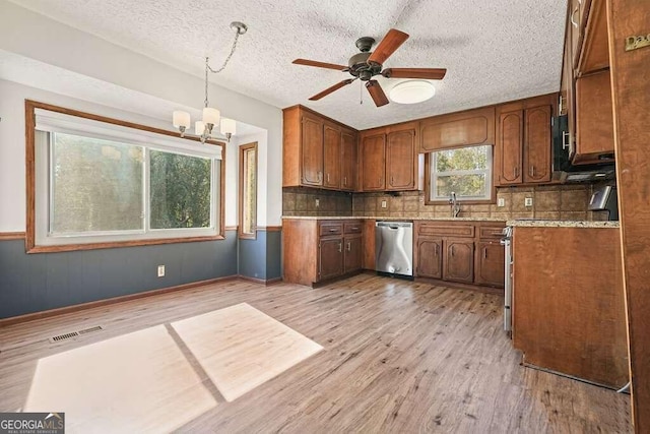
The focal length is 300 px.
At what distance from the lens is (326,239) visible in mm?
4023

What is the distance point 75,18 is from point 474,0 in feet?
9.57

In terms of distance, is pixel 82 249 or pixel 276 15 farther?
pixel 82 249

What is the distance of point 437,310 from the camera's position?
2973 mm

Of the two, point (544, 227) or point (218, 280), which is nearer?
point (544, 227)

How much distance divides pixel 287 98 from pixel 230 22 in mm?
1518

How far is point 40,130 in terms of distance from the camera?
2689 millimetres

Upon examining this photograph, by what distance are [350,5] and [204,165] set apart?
2.84m

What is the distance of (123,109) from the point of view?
3189 millimetres

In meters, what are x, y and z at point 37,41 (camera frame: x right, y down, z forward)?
(-2.10, -1.28, 2.17)

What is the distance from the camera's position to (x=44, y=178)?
9.04ft

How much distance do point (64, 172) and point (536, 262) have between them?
4.07 metres

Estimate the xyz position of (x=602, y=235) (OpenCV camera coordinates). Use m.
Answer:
(1.54, 0.10, 1.65)

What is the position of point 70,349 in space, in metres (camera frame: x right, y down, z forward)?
(-1.77, 0.92, 2.07)

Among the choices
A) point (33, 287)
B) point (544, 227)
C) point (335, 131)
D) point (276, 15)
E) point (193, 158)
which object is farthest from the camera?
point (335, 131)

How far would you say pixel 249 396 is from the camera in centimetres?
155

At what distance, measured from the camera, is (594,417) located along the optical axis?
4.59 ft

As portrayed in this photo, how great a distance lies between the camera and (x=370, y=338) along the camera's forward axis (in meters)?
2.28

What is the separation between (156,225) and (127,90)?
156cm

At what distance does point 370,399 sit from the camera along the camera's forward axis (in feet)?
5.02

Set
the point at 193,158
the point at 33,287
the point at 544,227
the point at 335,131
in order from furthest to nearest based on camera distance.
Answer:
the point at 335,131 > the point at 193,158 > the point at 33,287 > the point at 544,227

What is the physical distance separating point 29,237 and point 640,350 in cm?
401

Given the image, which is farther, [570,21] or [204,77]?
[204,77]
